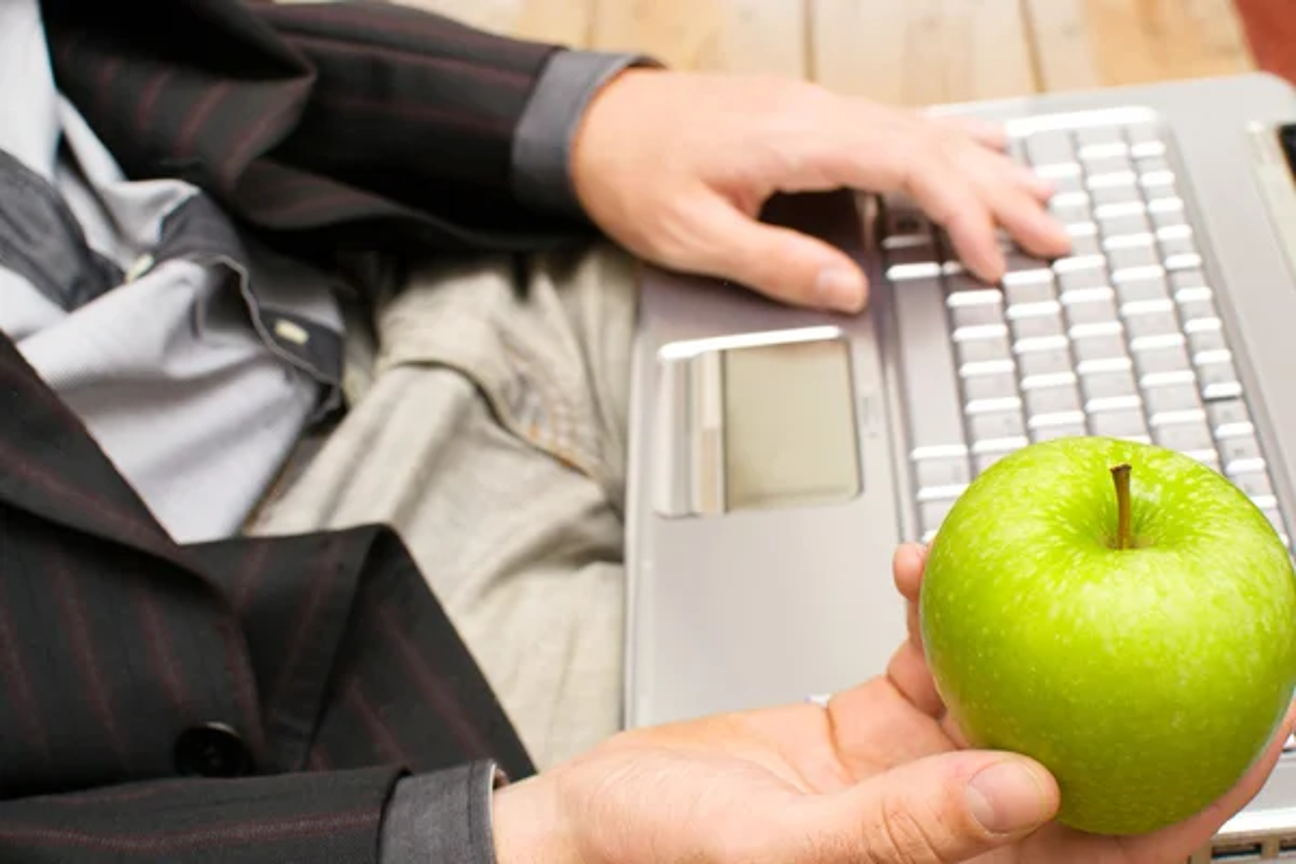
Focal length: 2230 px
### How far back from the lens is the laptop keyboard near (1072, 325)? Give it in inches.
32.7 inches

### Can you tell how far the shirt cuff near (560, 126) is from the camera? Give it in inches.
37.1 inches

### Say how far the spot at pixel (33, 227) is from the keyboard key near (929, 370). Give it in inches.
13.6 inches

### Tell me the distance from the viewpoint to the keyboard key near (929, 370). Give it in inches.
32.8 inches

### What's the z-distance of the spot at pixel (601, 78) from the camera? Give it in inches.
37.3 inches

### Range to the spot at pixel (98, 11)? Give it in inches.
36.6 inches

